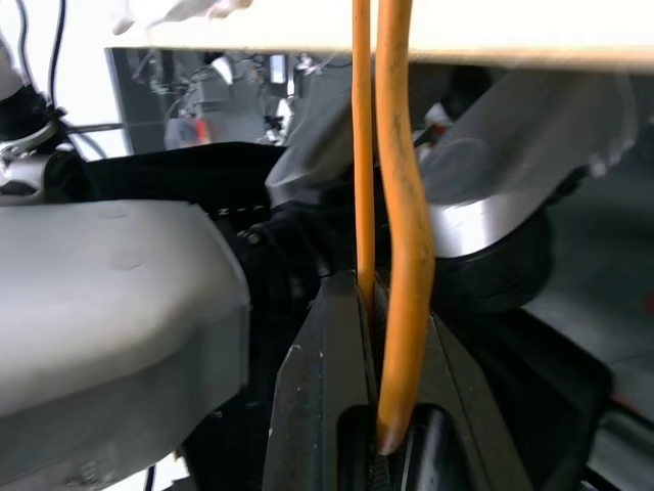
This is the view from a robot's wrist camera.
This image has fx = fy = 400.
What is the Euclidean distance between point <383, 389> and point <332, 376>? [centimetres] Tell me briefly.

Straight-line distance, point <383, 389> to point <332, 376>: 0.8 cm.

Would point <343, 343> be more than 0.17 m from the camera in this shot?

no

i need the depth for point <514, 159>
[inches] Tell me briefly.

In this image, the depth of point <514, 159> is roughly 10.4 in.

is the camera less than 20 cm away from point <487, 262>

no

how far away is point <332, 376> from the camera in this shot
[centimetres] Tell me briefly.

The range from the camera to point <332, 376> is 6.2 cm.

